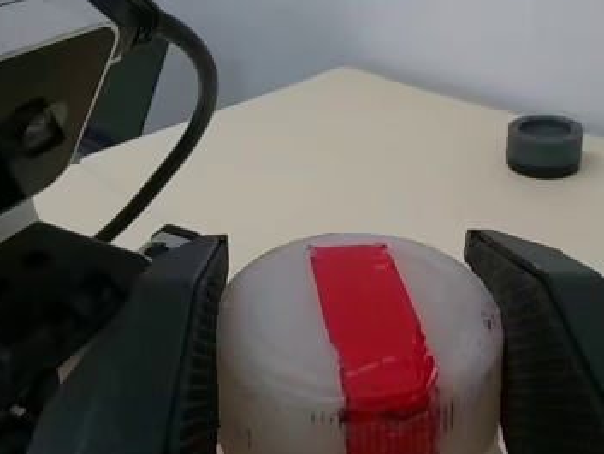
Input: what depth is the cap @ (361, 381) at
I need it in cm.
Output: Roughly 7.4 centimeters.
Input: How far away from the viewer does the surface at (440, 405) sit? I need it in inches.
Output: Depth: 3.0 inches.
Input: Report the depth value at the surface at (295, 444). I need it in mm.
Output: 77 millimeters.
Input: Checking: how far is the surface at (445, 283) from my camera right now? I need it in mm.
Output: I'd estimate 89 millimeters.
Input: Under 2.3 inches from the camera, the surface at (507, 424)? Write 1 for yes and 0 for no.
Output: 0
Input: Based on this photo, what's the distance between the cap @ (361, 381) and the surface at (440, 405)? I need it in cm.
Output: I'd say 0.9 centimeters.
